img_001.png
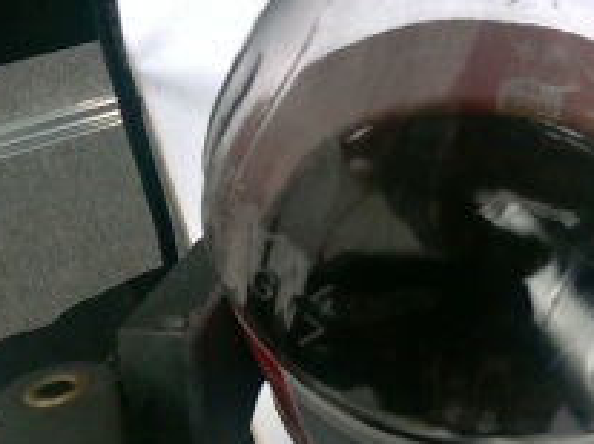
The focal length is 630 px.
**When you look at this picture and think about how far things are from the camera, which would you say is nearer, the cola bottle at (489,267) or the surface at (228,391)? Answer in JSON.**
{"value": "cola bottle at (489,267)"}

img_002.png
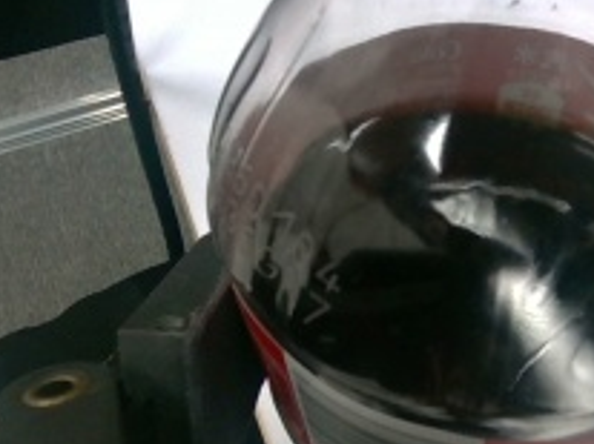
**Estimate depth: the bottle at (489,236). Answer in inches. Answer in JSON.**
{"value_in": 2.4}

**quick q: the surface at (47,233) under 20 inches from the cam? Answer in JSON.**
{"value": false}

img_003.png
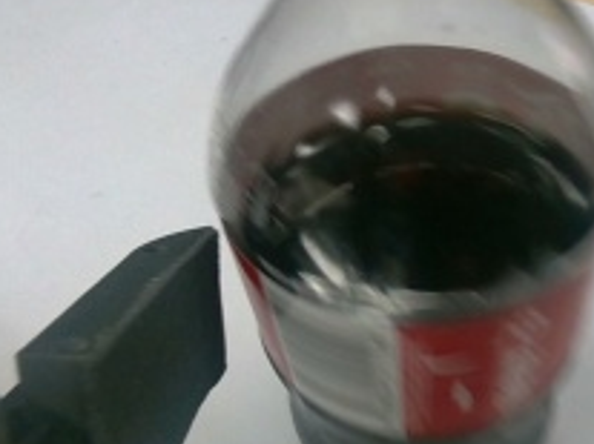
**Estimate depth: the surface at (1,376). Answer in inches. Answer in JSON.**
{"value_in": 8.0}

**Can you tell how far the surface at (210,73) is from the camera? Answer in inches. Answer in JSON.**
{"value_in": 11.9}

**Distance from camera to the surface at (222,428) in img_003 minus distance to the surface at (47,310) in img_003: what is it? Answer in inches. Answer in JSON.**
{"value_in": -1.6}

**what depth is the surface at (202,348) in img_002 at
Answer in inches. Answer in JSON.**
{"value_in": 2.9}

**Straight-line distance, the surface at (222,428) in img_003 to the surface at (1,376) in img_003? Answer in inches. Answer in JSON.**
{"value_in": 2.8}

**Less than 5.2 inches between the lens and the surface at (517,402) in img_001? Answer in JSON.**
{"value": true}

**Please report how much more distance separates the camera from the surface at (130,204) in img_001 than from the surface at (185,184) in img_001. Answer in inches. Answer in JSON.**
{"value_in": 34.1}

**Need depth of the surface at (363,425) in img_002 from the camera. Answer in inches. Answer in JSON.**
{"value_in": 2.5}

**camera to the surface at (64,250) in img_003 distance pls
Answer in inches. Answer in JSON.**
{"value_in": 9.3}

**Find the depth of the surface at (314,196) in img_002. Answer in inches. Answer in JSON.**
{"value_in": 2.7}

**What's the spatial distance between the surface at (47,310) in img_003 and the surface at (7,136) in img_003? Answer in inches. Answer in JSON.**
{"value_in": 4.2}

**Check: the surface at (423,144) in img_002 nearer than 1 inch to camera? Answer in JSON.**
{"value": false}

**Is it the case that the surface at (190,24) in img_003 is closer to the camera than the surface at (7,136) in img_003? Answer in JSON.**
{"value": false}

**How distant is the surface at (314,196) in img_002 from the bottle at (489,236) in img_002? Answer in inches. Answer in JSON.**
{"value_in": 0.8}

